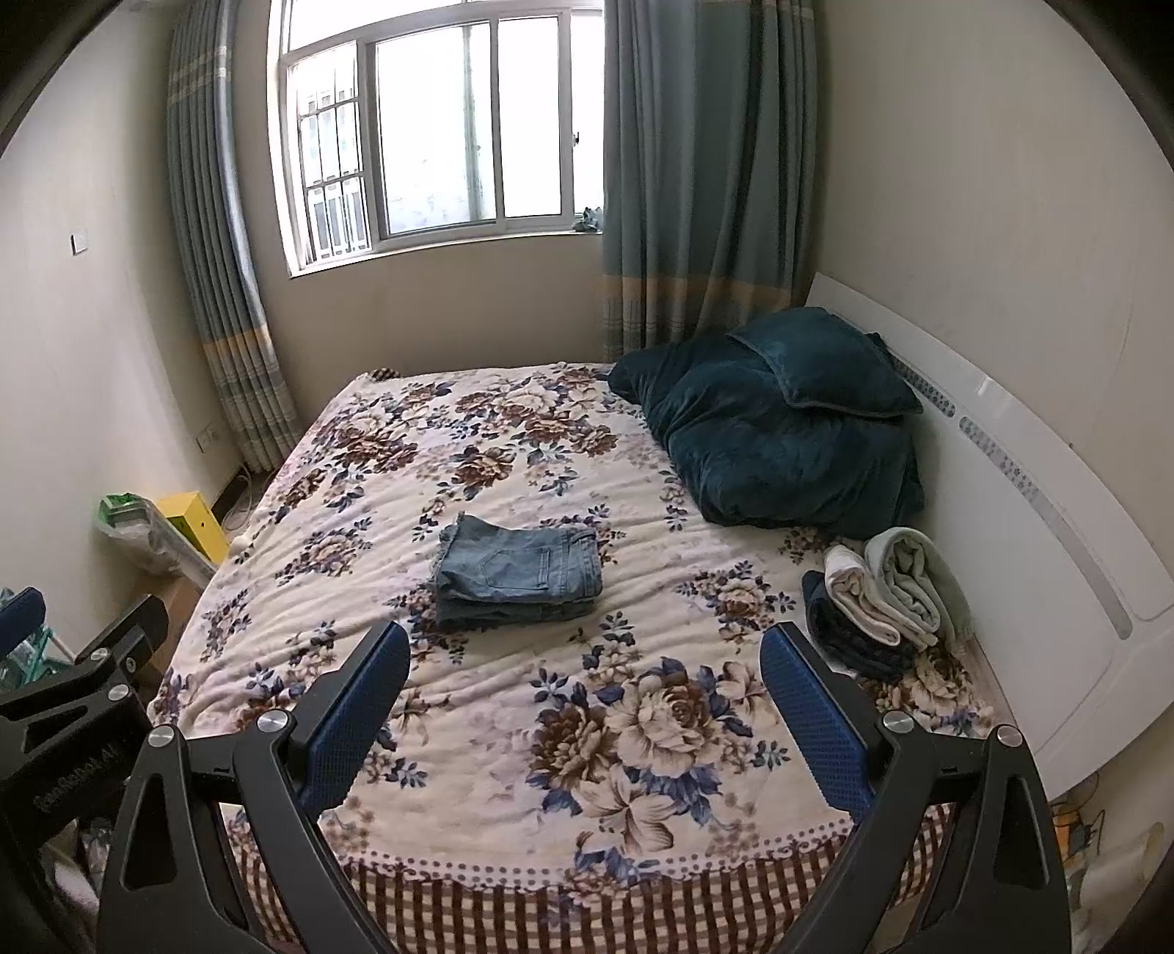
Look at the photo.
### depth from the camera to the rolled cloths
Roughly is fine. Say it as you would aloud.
Twenty-eight inches

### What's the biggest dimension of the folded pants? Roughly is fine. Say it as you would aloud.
Twelve inches

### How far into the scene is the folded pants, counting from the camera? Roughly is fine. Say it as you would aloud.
Thirty-three inches

